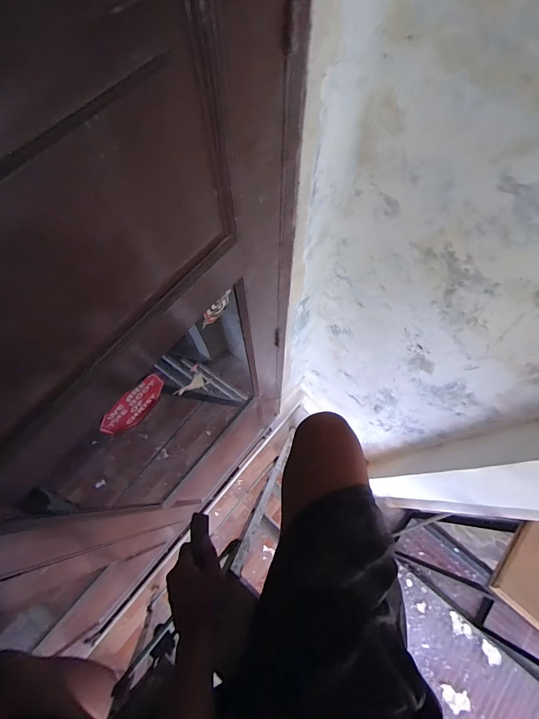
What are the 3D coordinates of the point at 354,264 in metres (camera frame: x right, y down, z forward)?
(0.221, -0.247, 0.924)

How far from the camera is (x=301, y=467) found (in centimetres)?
58.5

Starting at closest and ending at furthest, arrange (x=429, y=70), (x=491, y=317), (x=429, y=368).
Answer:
(x=429, y=70), (x=491, y=317), (x=429, y=368)

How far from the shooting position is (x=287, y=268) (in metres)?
0.756

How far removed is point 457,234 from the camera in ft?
2.206

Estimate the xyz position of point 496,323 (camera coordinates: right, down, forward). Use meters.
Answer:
(0.485, -0.077, 0.760)

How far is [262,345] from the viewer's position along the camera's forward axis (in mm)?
978

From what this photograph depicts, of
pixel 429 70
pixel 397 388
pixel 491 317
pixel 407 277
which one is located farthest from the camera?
pixel 397 388

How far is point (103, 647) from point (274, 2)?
2660mm

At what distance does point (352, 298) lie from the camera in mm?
1055

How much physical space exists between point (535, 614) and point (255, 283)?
128.7 centimetres

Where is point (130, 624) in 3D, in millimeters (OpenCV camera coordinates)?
(-800, 1517, 2040)

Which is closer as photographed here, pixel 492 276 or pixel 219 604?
pixel 219 604

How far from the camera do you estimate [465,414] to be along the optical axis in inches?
44.04

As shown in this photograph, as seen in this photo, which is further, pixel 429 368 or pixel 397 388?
pixel 397 388

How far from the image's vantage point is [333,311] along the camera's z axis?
120.5cm

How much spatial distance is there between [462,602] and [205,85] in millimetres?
2737

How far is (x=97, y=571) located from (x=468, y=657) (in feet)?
7.103

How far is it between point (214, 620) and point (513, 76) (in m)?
0.801

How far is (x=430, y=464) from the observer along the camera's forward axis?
1478mm

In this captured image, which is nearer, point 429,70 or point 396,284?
point 429,70

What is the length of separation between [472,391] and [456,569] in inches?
68.79

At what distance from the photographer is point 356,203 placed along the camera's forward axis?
2.511 feet
